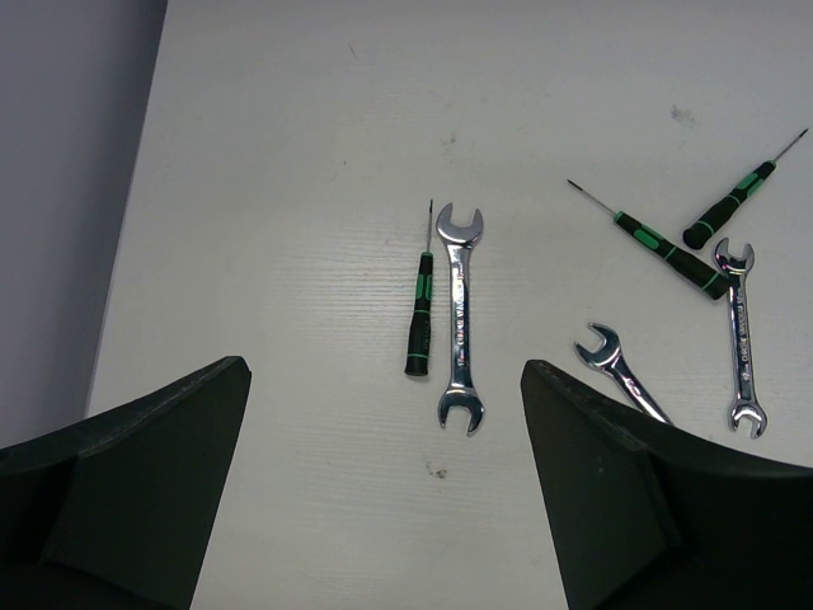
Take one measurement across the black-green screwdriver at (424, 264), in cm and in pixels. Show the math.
Real size ≈ 14.6 cm
Edges: (415, 376), (430, 201)
Apparent size = √((430 - 415)² + (376 - 201)²) = 176 px
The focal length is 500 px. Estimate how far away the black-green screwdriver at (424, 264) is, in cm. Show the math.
Distance = focal length · real size / apparent size = 500 · 14.6 / 176 = 41.5 cm
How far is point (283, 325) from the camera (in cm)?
39.8
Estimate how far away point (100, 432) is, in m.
0.087
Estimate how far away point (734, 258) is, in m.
0.377
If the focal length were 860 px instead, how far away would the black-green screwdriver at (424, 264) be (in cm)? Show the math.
Distance = focal length · real size / apparent size = 860 · 14.6 / 176 = 71.3 cm
